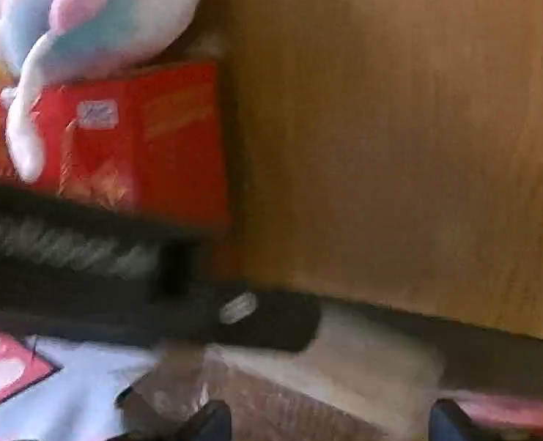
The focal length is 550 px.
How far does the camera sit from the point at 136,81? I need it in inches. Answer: 12.6 in
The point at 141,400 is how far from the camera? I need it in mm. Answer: 193 mm
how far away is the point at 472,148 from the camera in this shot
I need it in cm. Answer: 31.2 cm
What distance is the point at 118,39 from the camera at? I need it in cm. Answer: 31.4 cm
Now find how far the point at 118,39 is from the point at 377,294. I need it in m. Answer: 0.246 m
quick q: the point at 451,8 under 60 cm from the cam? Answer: yes
